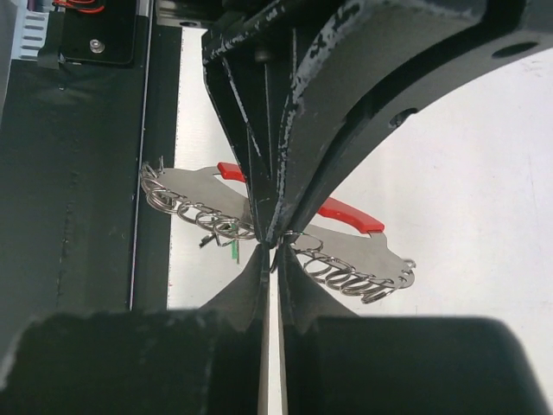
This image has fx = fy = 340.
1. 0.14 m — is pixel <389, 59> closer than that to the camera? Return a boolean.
true
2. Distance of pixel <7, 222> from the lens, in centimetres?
30.9 cm
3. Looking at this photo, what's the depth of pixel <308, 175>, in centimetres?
11.2 cm
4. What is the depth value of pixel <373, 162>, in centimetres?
39.5 cm
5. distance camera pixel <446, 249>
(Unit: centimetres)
39.3 cm
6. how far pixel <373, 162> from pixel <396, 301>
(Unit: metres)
0.160 m
